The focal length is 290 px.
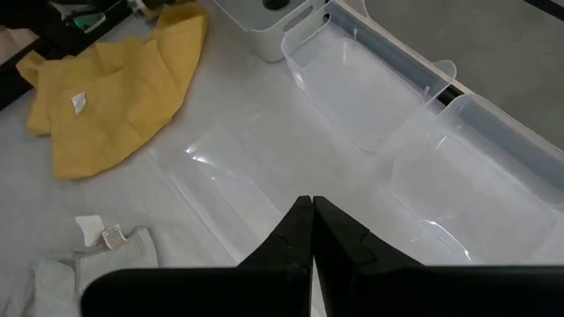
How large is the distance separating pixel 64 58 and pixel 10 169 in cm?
21.7

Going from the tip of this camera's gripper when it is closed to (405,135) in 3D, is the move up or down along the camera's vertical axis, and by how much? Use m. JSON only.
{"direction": "up", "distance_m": 0.054}

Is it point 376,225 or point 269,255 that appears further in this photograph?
point 376,225

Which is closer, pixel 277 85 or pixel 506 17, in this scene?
pixel 277 85

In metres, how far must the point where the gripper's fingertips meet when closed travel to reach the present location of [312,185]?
0.295

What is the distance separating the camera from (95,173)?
1.482ft

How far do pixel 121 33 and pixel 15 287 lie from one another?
1.514ft

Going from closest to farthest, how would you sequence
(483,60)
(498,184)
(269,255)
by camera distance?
(269,255) → (498,184) → (483,60)

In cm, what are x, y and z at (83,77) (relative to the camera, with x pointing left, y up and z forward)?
(36.2, 14.8, 50.2)

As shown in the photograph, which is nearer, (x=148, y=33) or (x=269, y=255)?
(x=269, y=255)

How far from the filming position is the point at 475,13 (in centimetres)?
138.2

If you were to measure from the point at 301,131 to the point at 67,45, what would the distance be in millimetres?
459

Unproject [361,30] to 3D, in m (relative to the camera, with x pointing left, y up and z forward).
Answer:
(-0.116, 0.203, 0.444)

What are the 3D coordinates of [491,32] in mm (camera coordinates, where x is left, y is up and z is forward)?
(-963, 606, 1338)

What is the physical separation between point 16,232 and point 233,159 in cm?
36.4

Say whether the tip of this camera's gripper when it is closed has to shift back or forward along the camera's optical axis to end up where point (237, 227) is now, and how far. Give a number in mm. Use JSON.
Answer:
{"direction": "forward", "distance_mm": 289}

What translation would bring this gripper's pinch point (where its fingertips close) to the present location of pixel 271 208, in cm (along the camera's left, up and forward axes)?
(3.2, -4.8, 29.2)

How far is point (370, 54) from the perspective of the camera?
454mm

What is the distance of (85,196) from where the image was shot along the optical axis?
448mm

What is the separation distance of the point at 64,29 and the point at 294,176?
1.603 feet

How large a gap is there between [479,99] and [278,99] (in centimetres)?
27.8

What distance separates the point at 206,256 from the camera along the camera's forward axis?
392mm

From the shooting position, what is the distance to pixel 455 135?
0.394 metres

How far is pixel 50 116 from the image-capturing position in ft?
1.606

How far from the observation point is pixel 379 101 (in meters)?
0.427

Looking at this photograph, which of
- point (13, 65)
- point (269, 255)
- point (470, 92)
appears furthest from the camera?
point (13, 65)

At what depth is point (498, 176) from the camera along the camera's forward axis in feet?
1.209
